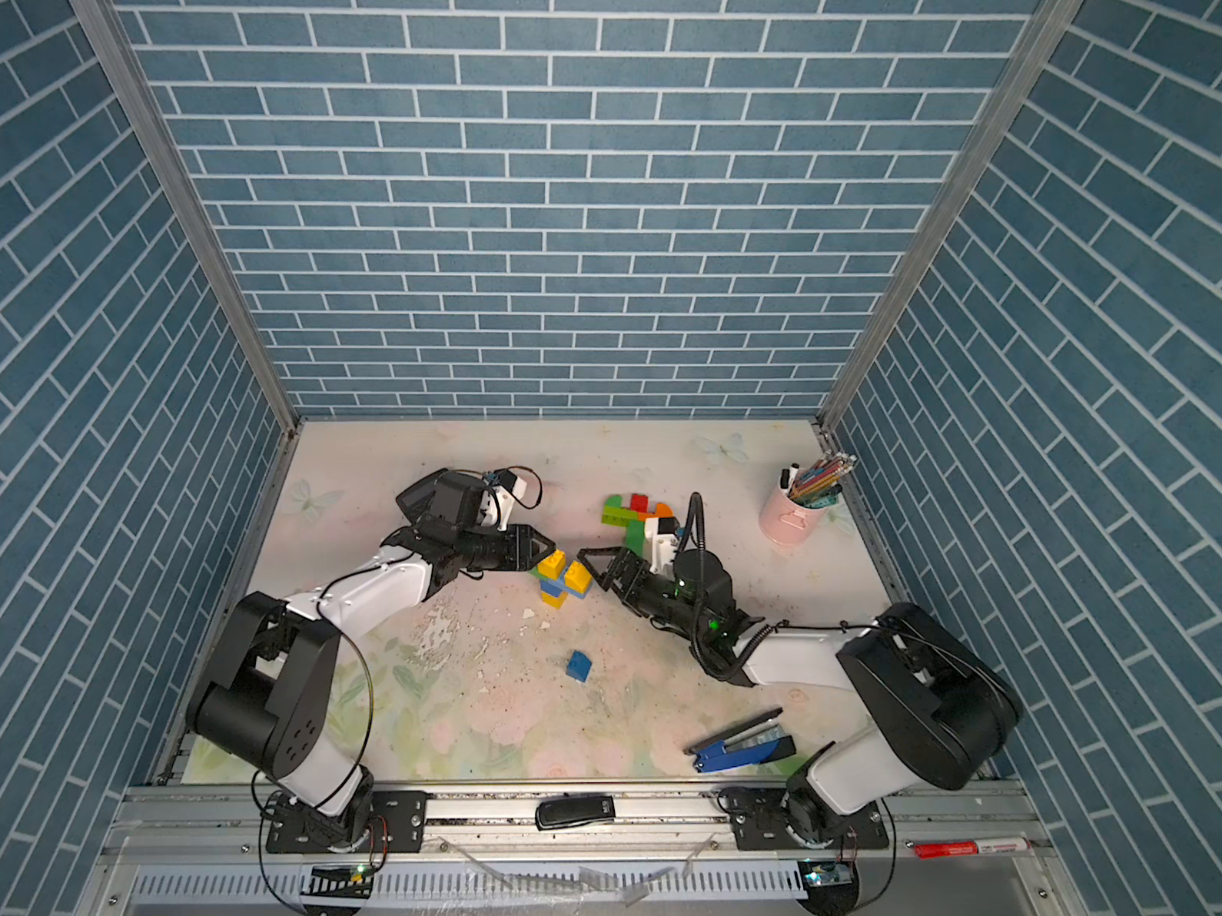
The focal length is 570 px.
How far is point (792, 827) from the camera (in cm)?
73.1
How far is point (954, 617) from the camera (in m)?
0.91
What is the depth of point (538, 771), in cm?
80.0
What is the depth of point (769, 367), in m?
1.17
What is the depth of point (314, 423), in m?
1.24
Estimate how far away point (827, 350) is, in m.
1.14
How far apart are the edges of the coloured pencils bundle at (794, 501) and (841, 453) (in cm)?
11.7
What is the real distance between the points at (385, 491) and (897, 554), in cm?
97.7
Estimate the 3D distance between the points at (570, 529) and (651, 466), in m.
0.23
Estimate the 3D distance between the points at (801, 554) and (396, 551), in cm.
75.2
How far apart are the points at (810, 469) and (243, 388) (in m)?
1.07
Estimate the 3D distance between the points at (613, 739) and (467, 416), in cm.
72.4
